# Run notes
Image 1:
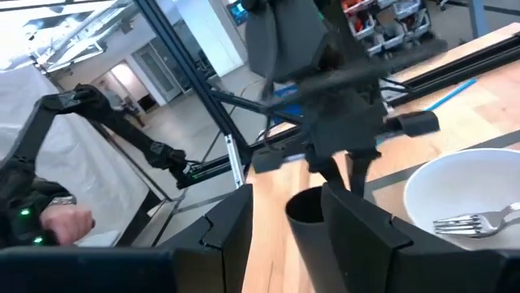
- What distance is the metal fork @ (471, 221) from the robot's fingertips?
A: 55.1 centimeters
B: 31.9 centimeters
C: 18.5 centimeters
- B
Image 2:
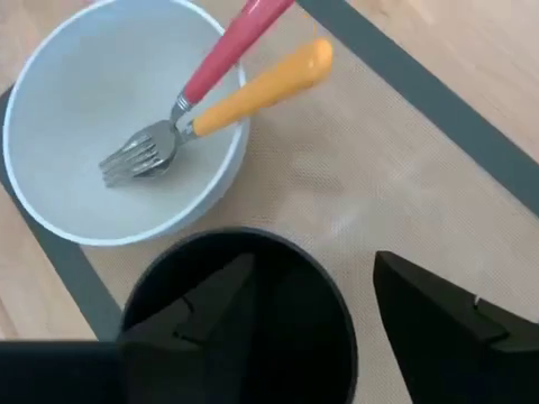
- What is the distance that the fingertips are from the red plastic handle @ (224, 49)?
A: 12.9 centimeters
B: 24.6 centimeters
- A
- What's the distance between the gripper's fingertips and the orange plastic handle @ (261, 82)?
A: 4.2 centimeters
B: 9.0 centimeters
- B
